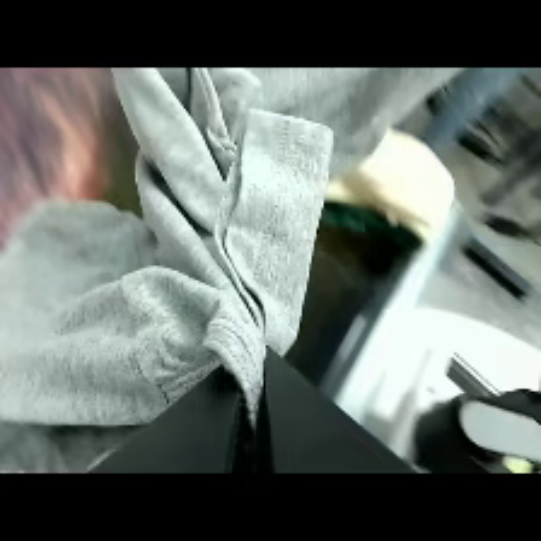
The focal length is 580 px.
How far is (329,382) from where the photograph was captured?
2.600 ft

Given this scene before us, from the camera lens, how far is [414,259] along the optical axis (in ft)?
3.246

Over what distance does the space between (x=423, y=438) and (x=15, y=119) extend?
25.86 inches

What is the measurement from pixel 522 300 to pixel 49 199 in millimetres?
852

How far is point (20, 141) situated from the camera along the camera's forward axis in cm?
71.5

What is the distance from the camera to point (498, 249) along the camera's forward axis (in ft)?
3.693

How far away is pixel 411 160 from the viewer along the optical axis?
3.034ft

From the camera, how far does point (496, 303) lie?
104.3 cm

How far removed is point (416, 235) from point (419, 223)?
2.4 centimetres

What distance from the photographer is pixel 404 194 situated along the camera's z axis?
0.892m

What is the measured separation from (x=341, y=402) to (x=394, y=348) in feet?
0.479

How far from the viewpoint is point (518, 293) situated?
3.554ft

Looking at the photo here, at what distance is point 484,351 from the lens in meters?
0.956

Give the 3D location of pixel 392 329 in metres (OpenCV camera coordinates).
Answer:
(0.212, 0.075, 0.877)

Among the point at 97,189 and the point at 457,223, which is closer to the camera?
the point at 97,189

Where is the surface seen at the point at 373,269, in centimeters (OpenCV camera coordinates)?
(19.7, -1.7, 94.3)

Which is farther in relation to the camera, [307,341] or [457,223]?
[457,223]

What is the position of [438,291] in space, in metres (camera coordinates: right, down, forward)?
(0.316, 0.019, 0.984)

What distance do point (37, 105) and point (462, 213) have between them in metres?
0.791

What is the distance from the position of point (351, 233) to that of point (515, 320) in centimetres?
35.6

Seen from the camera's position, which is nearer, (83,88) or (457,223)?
(83,88)
